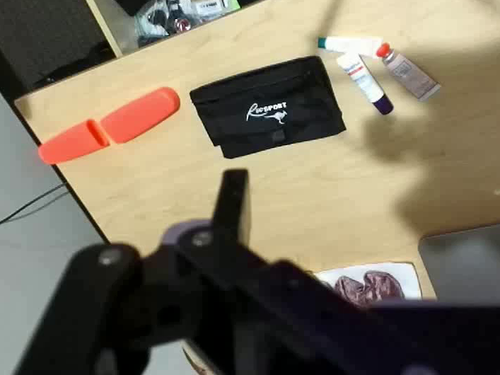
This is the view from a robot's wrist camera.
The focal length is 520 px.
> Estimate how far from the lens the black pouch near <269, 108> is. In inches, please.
24.3
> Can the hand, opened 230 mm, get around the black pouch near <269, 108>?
yep
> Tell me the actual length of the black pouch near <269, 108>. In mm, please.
166
